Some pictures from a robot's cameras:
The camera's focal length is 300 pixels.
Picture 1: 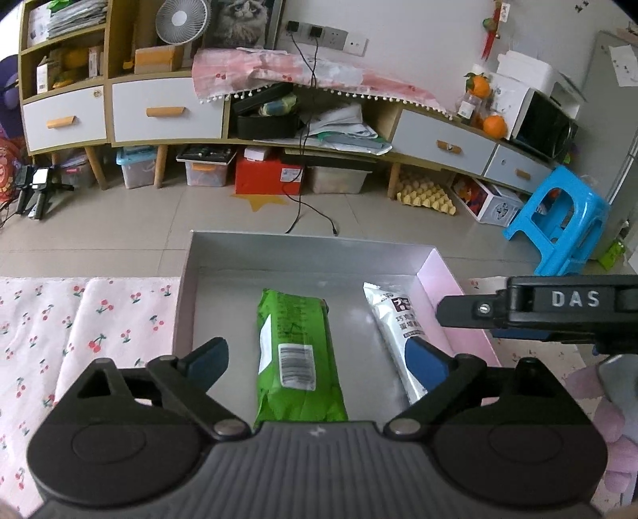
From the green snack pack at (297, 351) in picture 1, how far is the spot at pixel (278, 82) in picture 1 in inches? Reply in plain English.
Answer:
Straight-line distance, the green snack pack at (297, 351) in picture 1 to the spot at pixel (278, 82) in picture 1: 31.9 inches.
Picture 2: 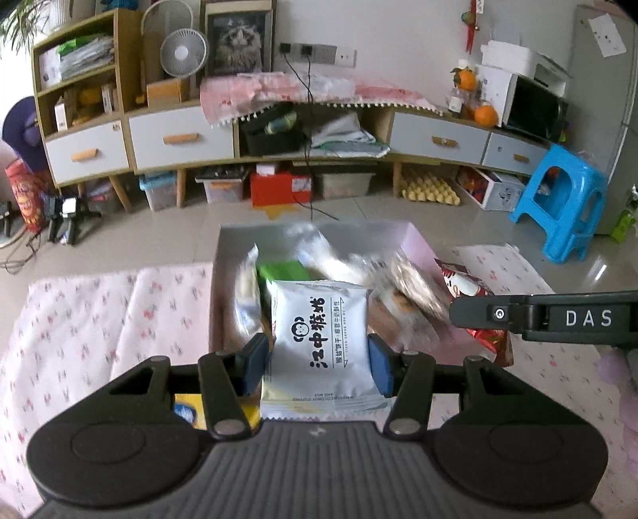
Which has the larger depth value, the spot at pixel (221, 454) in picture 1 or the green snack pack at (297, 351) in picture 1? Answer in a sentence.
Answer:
Of the spot at pixel (221, 454) in picture 1 and the green snack pack at (297, 351) in picture 1, the one sitting further away is the green snack pack at (297, 351) in picture 1.
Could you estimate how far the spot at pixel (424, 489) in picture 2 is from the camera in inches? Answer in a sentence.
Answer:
The distance between the lens and the spot at pixel (424, 489) in picture 2 is 1.6 inches.
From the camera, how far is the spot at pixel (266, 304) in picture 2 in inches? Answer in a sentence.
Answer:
The spot at pixel (266, 304) in picture 2 sits 11.1 inches from the camera.
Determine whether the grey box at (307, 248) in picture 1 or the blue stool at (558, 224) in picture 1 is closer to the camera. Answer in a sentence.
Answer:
Of the grey box at (307, 248) in picture 1 and the blue stool at (558, 224) in picture 1, the shallower in depth is the grey box.
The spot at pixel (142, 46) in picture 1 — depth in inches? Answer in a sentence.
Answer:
In camera coordinates, the spot at pixel (142, 46) in picture 1 has a depth of 23.6 inches.
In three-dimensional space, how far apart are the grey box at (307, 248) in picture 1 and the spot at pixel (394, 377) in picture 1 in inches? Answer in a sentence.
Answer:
The 3D distance between the grey box at (307, 248) in picture 1 and the spot at pixel (394, 377) in picture 1 comes to 5.5 inches.
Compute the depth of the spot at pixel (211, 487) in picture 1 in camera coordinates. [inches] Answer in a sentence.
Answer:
Relative to the camera, the spot at pixel (211, 487) in picture 1 sits at a depth of 1.6 inches.
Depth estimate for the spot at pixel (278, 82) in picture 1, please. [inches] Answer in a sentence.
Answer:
The distance from the camera to the spot at pixel (278, 82) in picture 1 is 28.5 inches.
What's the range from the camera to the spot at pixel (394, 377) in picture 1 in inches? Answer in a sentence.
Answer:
The depth of the spot at pixel (394, 377) in picture 1 is 9.2 inches.
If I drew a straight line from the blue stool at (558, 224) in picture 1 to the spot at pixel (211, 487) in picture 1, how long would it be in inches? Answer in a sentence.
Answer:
The Euclidean distance from the blue stool at (558, 224) in picture 1 to the spot at pixel (211, 487) in picture 1 measures 66.4 inches.
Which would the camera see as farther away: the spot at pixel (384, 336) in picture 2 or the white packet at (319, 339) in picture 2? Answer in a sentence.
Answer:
For the spot at pixel (384, 336) in picture 2 versus the white packet at (319, 339) in picture 2, the deeper object is the spot at pixel (384, 336) in picture 2.
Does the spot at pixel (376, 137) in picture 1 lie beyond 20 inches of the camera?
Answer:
Yes
